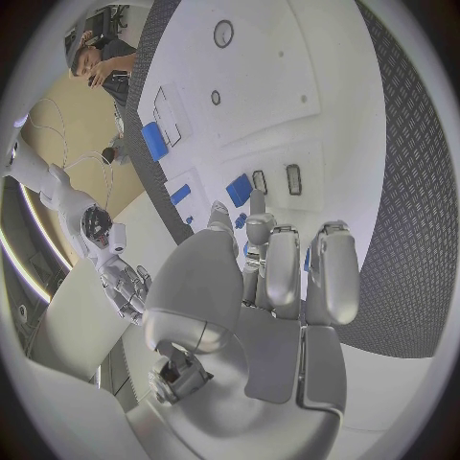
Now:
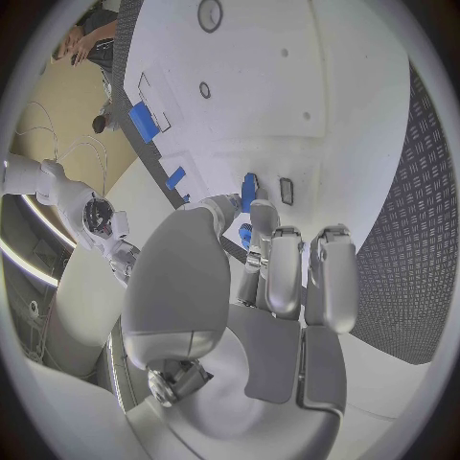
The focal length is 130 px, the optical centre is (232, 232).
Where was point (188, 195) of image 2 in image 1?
[191, 218]
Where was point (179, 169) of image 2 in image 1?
[184, 186]
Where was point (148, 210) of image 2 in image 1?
[148, 246]
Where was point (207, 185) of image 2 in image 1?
[212, 202]
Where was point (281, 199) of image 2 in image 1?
[288, 191]
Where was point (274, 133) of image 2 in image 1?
[278, 122]
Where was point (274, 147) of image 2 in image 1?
[278, 139]
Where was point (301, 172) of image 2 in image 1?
[305, 153]
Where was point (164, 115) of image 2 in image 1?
[176, 127]
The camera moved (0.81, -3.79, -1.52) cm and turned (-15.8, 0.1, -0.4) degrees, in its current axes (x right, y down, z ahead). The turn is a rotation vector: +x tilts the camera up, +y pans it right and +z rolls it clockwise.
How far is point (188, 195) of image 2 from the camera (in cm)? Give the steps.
In image 1: (191, 218)
Lens distortion: too large to triangulate
Estimated depth ≈ 28.8 cm
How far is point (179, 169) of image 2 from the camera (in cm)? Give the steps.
In image 1: (184, 186)
Lens distortion: too large to triangulate
Estimated depth ≈ 21.7 cm
